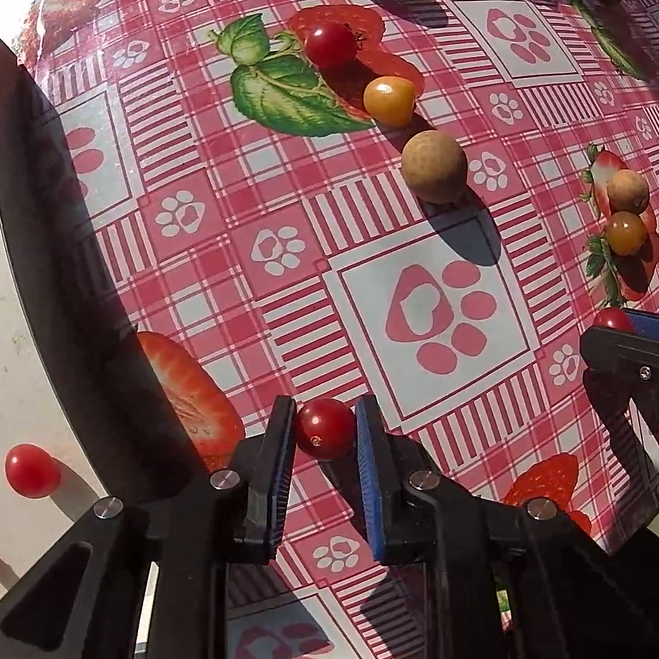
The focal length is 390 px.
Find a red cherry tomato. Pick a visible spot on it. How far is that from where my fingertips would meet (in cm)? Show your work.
Where the fingertips would meet: at (325, 407), depth ≈ 13.1 cm
Red cherry tomato: at (323, 422), depth ≈ 11.2 cm
Ahead = object depth - fingertip depth = 11.2 - 13.1 = -1.9 cm
Right of the fingertips ≈ 0.0 cm
Down from the fingertips ≈ 0.0 cm
Distance = sqrt(ahead^2 + right^2 + down^2) = sqrt((-1.9)^2 + 0.0^2 + 0.0^2) = 1.9 cm
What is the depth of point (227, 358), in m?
0.136
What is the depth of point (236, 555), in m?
0.065
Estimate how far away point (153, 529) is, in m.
0.066
